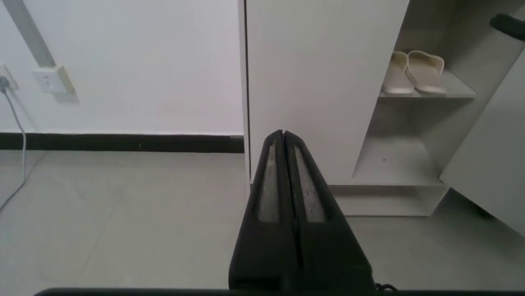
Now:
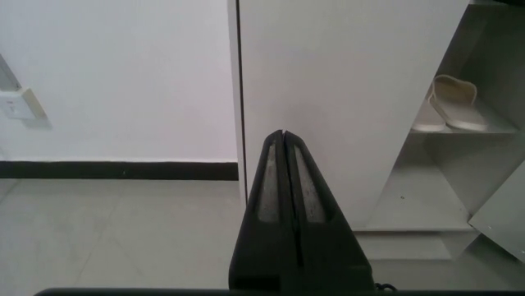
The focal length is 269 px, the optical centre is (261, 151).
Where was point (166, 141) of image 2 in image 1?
[179, 115]
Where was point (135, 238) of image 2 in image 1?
[152, 198]
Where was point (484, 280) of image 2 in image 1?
[454, 231]
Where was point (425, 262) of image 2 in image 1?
[405, 218]
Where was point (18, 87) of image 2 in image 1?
[53, 65]
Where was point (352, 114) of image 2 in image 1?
[334, 73]
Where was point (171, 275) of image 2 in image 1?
[184, 226]
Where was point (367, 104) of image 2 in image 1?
[346, 64]
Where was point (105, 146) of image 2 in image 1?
[125, 120]
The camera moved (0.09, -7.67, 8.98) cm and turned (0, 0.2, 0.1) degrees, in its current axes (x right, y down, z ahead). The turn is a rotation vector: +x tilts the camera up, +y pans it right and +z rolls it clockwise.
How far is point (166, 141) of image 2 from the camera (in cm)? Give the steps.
In image 1: (179, 115)
Lens distortion: small
Corrected for the turn = (179, 115) rotated by (0, -0.2, -0.1) degrees = (178, 115)
Disparity in y = 115 − 141 = -26 px
Pixels from centre = 115 − 151 = -36 px
Depth = (focal length × move down − pixels from centre × move ahead) ÷ disparity = (269 × (-7.67) − (-36) × 8.98) ÷ (-26) = (-2063.23 − (-323.28)) ÷ (-26) = -1739.95 ÷ (-26) = 66.9 cm
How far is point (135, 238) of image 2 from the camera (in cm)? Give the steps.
In image 1: (152, 198)
Lens distortion: small
Corrected for the turn = (152, 198) rotated by (0, -0.2, -0.1) degrees = (151, 198)
Disparity in y = 198 − 238 = -40 px
Pixels from centre = 198 − 151 = 47 px
Depth = (focal length × move down − pixels from centre × move ahead) ÷ disparity = (269 × (-7.67) − 47 × 8.98) ÷ (-40) = (-2063.23 − 422.06) ÷ (-40) = -2485.29 ÷ (-40) = 62.1 cm
